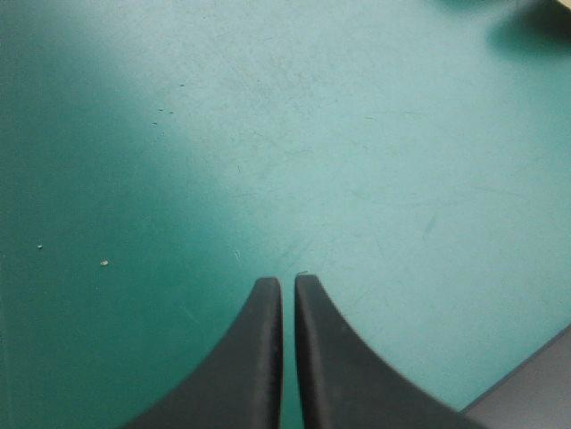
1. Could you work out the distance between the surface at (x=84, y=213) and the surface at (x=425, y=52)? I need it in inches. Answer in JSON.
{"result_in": 11.9}
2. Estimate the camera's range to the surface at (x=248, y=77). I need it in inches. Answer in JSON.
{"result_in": 14.7}
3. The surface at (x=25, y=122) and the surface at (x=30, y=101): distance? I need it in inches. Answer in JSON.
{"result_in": 0.8}
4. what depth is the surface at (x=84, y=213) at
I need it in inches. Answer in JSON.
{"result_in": 13.8}
